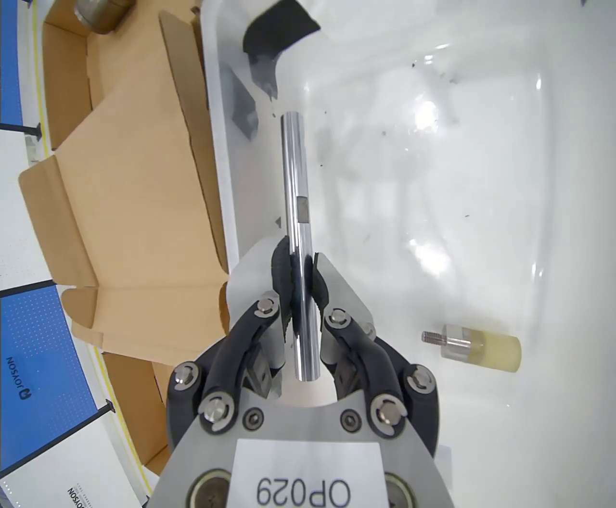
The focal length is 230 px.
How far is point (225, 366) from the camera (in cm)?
7.3
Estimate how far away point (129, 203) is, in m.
0.251
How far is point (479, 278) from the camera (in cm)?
16.4
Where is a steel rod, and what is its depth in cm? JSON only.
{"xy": [296, 168], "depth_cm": 13.0}
